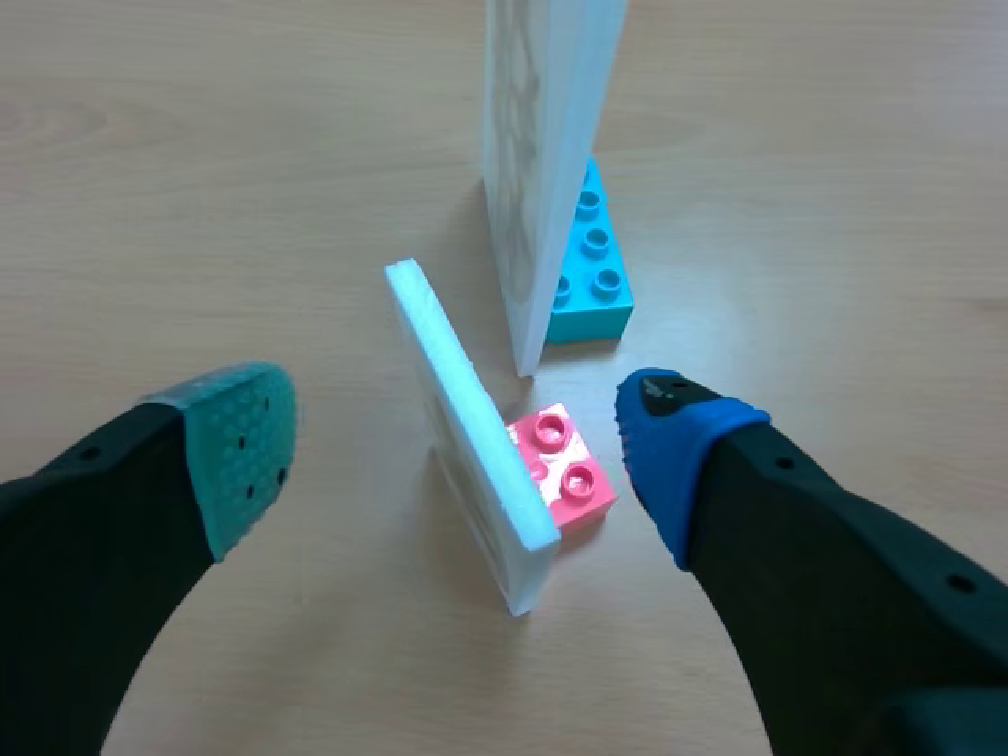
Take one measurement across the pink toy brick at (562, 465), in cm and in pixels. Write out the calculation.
True span ≈ 3.5 cm
Edges: (535, 412), (591, 520)
Span in the image = √((591 − 535)² + (520 − 412)²) = 122 px
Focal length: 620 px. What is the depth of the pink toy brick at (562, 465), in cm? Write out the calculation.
Distance from the camera = focal length × true span ÷ span in the image = 620 × 3.5 ÷ 122 = 17.8 cm
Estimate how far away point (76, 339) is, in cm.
20.7
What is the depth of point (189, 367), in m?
0.20
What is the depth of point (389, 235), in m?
0.23
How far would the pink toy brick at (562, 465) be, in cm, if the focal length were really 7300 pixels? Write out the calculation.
Distance from the camera = focal length × true span ÷ span in the image = 7300 × 3.5 ÷ 122 = 209.4 cm
